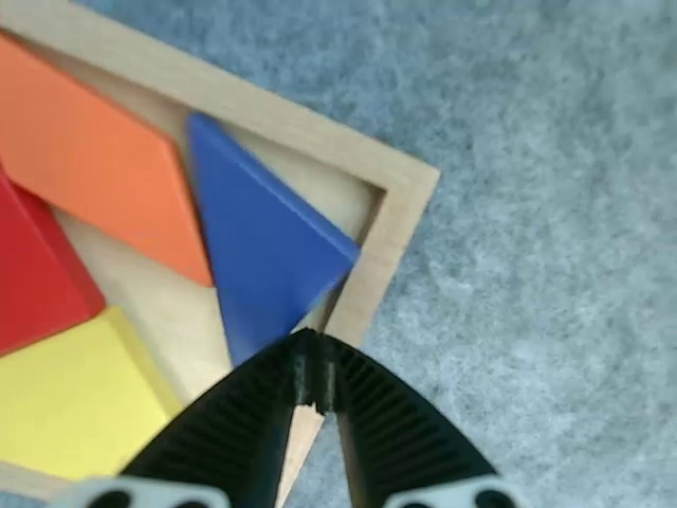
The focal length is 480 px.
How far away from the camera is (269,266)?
0.367 feet

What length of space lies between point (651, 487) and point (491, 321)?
8.3 cm

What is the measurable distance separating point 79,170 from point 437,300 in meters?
0.090

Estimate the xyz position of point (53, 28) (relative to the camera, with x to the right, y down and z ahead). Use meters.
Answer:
(-0.060, -0.046, 0.096)

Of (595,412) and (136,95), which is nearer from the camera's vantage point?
(136,95)

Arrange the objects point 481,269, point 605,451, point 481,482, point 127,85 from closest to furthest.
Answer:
point 481,482
point 127,85
point 481,269
point 605,451

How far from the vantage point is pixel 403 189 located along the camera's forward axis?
110 millimetres

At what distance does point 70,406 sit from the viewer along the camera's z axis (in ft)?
0.391

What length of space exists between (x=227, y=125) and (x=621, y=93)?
93mm

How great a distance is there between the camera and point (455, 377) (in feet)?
0.441

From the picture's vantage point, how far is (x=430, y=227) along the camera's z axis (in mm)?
121

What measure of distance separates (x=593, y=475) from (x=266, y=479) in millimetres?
114

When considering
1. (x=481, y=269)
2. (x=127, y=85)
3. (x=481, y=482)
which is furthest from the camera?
(x=481, y=269)

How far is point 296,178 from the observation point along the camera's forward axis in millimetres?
113

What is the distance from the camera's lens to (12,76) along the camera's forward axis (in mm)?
97

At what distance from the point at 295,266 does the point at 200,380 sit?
0.145 feet

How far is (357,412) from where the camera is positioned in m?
0.096

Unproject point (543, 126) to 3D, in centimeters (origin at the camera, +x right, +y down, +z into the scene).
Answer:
(4.6, -3.1, 11.6)

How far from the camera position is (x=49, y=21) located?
96 mm

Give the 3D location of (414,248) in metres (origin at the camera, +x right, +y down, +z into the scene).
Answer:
(0.016, -0.002, 0.123)

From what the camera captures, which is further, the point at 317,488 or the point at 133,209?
the point at 317,488

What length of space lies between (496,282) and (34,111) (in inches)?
4.50

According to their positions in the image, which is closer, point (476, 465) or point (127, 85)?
point (476, 465)
